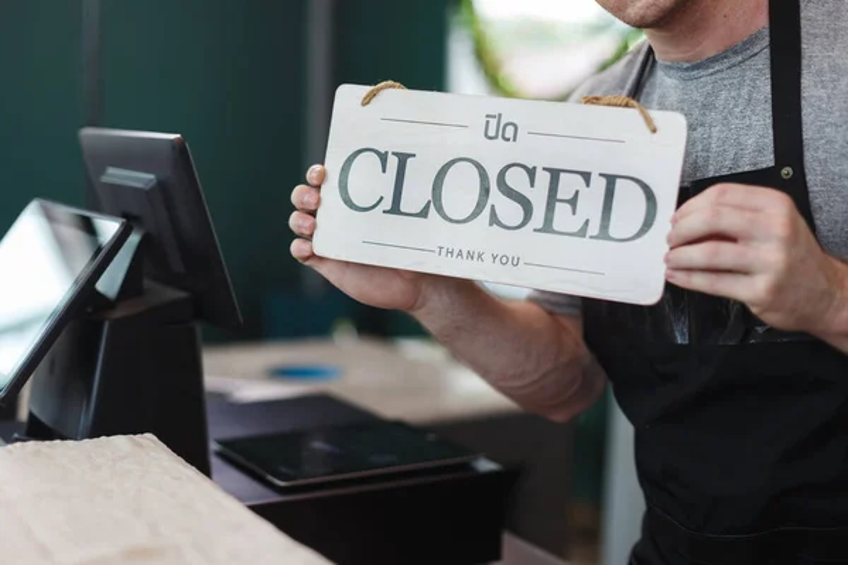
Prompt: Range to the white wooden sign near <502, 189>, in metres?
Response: 1.373 m

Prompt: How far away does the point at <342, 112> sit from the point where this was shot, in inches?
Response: 56.5 in

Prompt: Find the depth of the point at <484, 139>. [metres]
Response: 1.383 m

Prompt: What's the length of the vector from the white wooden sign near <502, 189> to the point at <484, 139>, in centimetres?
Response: 4.8 cm

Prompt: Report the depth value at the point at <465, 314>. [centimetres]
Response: 159.4 cm

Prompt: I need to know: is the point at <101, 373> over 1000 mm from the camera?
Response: yep

